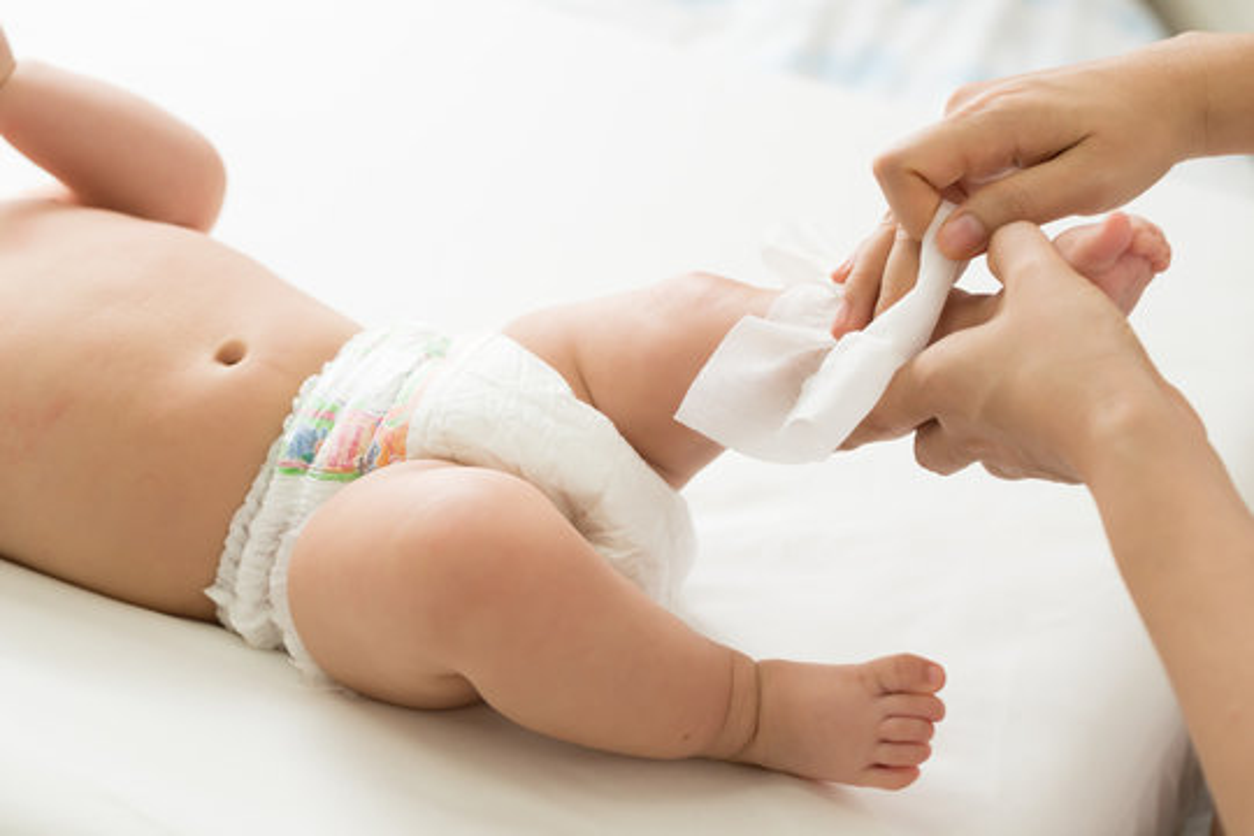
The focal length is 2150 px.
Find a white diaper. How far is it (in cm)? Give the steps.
Position in the image: (458, 428)
Endpoints: (254, 484), (635, 451)
Size in pixels = √((635 - 254)² + (484 - 451)²) = 382 px
True size ≈ 16.7 cm
Distance = focal length · true size / size in pixels = 2150 · 16.7 / 382 = 94.0 cm
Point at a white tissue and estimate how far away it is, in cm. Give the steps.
Position in the image: (806, 363)
Endpoints: (704, 435), (950, 261)
Size in pixels = √((950 - 704)² + (435 - 261)²) = 301 px
True size ≈ 12.4 cm
Distance = focal length · true size / size in pixels = 2150 · 12.4 / 301 = 88.6 cm
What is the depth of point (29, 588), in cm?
94.5
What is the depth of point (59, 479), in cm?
95.8
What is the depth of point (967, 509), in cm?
103.6
